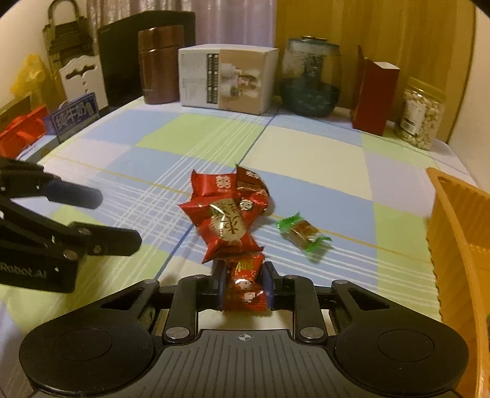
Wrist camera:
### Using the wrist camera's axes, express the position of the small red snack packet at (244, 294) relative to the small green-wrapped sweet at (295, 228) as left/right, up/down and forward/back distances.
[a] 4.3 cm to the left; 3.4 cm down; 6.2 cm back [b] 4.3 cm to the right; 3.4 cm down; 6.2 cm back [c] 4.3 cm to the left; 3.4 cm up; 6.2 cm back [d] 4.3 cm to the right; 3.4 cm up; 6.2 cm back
[a]

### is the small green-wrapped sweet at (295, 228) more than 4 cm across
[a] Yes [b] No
[b]

